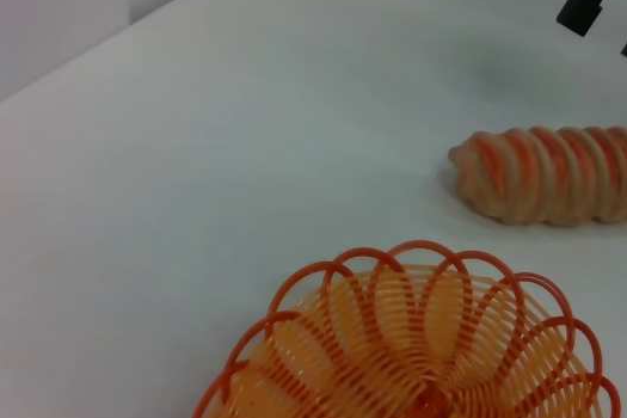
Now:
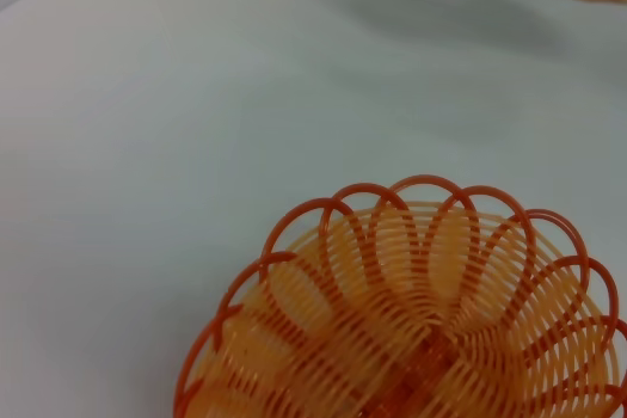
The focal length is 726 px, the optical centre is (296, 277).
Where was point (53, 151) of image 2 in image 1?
[75, 216]
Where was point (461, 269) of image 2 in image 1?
[455, 328]
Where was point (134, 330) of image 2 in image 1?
[147, 383]
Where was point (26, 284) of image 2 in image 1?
[48, 340]
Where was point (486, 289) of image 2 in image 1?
[479, 347]
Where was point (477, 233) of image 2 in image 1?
[469, 294]
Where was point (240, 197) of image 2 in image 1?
[249, 259]
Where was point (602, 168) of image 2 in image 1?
[591, 234]
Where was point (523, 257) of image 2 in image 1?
[513, 317]
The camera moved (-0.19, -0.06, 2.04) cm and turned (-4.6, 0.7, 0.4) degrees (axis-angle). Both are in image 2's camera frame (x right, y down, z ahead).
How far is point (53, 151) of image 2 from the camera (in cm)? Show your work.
Same point in image 1: (75, 216)
Lens distortion: small
Without the rotation = (75, 216) rotated by (4.6, -0.7, -0.4) degrees = (62, 158)
Parallax in x = 62 - 53 = 9 px, too small to triangulate
Depth ~ 33.9 cm
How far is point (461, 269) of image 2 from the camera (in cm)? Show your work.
Same point in image 1: (455, 328)
Lens distortion: small
Without the rotation = (455, 328) rotated by (4.6, -0.7, -0.4) degrees = (446, 268)
Parallax in x = 446 - 461 = -15 px
Pixels from centre = 446 - 296 = 150 px
Depth = (focal length * move right - pixels from centre * move ahead) / parallax = (726 * (-0.19) - 150 * 2.04) / (-15) = (-137.94 - 306) / (-15) = -443.94 / (-15) = 29.6 cm
